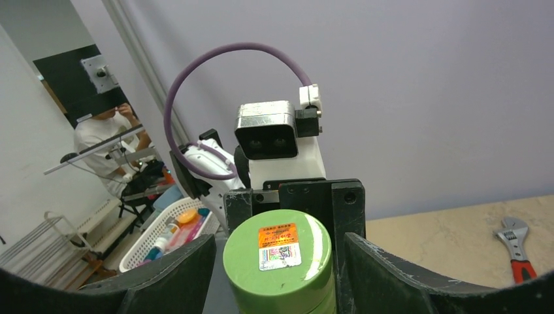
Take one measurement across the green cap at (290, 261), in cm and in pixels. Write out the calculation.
Actual span ≈ 4.5 cm
Edges: (224, 266), (331, 258)
Apparent span = √((331 - 224)² + (266 - 258)²) = 107 px
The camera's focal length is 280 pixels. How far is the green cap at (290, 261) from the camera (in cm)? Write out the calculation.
Distance = focal length × actual span / apparent span = 280 × 4.5 / 107 = 11.8 cm
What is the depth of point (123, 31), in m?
0.653
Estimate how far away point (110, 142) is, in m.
1.083
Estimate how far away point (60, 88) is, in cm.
95.4
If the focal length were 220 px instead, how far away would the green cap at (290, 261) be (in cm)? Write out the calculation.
Distance = focal length × actual span / apparent span = 220 × 4.5 / 107 = 9.3 cm
